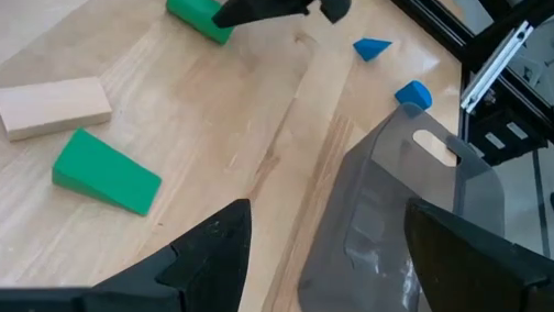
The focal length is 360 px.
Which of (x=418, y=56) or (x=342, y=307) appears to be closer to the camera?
(x=342, y=307)

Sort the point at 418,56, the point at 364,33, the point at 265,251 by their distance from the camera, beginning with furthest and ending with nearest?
the point at 418,56 > the point at 364,33 > the point at 265,251

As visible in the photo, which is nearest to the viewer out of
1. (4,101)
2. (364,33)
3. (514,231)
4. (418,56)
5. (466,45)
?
(4,101)

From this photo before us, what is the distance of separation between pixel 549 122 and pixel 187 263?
742 millimetres

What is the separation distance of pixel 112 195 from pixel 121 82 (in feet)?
0.307

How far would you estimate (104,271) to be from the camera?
0.219 meters

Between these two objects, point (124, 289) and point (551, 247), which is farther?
point (551, 247)

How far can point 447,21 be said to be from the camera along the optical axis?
57.4cm

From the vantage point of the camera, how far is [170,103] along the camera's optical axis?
0.288 meters

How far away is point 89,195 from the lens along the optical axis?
22.9 centimetres

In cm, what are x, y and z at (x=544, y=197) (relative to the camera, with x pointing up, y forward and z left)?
(-27.5, 227.4, -178.7)

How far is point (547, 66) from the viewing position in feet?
8.749

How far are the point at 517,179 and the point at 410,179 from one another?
230.2 centimetres

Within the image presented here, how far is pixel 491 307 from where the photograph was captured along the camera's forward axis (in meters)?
0.065

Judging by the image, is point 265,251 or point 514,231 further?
point 514,231

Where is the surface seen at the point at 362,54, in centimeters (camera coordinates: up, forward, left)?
(12.8, 44.3, -10.7)

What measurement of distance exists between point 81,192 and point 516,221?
7.724ft

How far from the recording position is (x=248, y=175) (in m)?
0.295

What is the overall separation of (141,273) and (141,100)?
237 mm

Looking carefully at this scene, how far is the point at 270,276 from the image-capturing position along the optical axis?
267 millimetres

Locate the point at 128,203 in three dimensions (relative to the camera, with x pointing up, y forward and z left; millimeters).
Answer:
(-31, 235, 96)

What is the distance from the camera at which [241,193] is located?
285 millimetres
